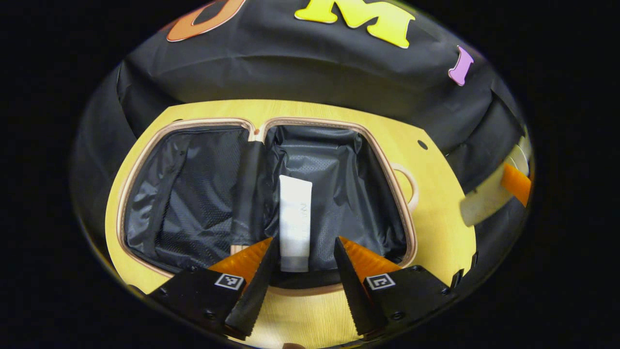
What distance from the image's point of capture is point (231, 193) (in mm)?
189

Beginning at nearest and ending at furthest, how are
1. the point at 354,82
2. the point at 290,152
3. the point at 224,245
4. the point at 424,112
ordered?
the point at 224,245 → the point at 290,152 → the point at 354,82 → the point at 424,112

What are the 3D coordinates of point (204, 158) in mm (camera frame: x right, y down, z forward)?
(-172, -33, 209)

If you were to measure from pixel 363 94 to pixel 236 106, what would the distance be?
0.400 meters

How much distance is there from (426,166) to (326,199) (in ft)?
1.325

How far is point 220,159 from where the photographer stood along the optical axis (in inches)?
8.38

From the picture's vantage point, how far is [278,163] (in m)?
0.284

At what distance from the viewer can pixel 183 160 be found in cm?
19.7

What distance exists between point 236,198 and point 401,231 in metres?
0.230

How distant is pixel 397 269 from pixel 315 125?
29.5cm

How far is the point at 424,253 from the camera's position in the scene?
0.234 metres

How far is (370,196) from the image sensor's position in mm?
263

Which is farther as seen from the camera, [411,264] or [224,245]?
[411,264]

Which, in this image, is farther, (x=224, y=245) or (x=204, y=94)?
(x=204, y=94)

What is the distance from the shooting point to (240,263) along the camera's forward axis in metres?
0.087

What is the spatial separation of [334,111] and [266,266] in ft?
1.590

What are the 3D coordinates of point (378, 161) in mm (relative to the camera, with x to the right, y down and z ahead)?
(129, -31, 264)

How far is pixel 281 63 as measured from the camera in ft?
0.983

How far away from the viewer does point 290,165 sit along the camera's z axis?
0.949ft

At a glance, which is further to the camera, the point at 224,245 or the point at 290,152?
the point at 290,152

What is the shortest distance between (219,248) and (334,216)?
0.185m

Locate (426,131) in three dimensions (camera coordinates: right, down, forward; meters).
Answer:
(0.606, -0.264, 0.588)

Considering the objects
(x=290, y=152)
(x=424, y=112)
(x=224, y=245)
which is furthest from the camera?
(x=424, y=112)
